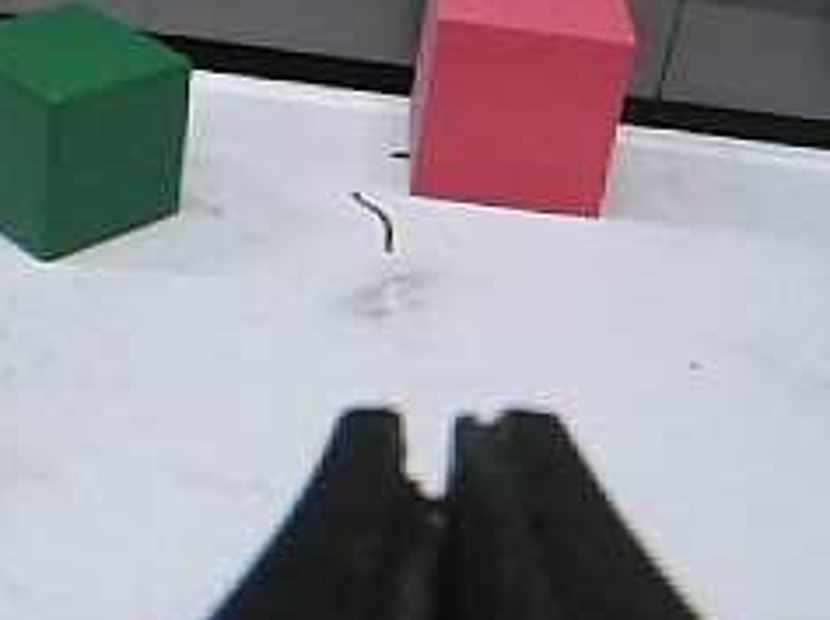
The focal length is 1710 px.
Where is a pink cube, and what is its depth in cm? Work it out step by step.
Position in the image: (523, 43)
Opposite edges: (420, 67), (621, 95)
Size in pixels = sqrt((621 - 420)^2 + (95 - 67)^2) = 203 px
Real size: about 6.0 cm
Depth = focal length * real size / size in pixels = 1710 * 6.0 / 203 = 50.5 cm
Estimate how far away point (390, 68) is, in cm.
58.8
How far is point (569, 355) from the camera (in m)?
0.459
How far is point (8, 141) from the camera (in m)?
0.452
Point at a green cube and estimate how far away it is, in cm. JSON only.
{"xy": [64, 106], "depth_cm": 44.0}
